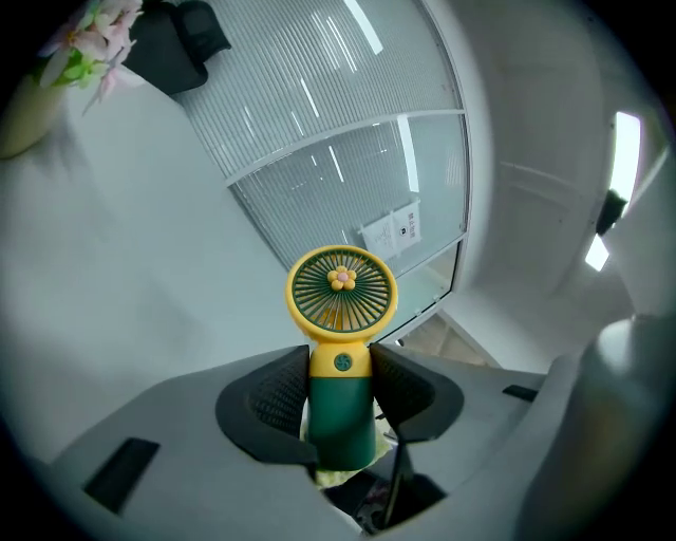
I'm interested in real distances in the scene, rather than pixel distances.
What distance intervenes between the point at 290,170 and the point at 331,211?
0.297 m

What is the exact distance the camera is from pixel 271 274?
2.105 ft

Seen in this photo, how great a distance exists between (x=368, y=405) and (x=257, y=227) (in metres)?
0.840

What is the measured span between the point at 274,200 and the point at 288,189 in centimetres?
8.8

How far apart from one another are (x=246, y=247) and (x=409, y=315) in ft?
6.884

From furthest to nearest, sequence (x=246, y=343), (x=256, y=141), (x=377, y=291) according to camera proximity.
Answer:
(x=256, y=141)
(x=246, y=343)
(x=377, y=291)

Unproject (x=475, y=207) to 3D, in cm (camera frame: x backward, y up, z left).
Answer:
(-130.2, 65.0, -143.8)

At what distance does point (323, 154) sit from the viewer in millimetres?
678

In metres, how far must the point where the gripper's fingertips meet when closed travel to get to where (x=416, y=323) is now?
2.307

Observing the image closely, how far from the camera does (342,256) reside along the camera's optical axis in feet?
0.360

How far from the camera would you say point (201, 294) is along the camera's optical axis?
21.8cm

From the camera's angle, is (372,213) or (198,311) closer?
(198,311)

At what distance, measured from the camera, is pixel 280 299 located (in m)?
0.586

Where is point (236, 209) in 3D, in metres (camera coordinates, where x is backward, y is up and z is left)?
(-0.571, 0.247, 0.419)

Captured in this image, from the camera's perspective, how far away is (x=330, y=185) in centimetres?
77.1

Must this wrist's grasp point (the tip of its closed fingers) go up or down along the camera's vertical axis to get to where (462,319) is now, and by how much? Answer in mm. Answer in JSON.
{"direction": "down", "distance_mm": 673}

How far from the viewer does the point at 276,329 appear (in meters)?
0.426

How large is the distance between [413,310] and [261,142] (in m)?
2.276

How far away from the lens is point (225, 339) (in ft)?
0.735

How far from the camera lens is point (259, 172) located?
24.36 inches

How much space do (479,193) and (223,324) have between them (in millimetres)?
2117

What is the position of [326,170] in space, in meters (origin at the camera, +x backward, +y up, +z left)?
(-0.725, 0.497, 0.056)

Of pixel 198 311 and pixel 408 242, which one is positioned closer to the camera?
pixel 198 311

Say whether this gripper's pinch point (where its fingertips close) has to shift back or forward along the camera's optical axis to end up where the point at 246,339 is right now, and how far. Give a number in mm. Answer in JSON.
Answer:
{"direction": "forward", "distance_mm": 169}

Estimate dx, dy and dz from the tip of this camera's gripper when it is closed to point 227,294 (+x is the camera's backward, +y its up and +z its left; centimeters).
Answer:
(-18.3, 0.2, 23.8)

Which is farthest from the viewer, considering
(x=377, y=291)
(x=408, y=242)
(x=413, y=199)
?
(x=408, y=242)

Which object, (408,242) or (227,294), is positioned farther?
(408,242)
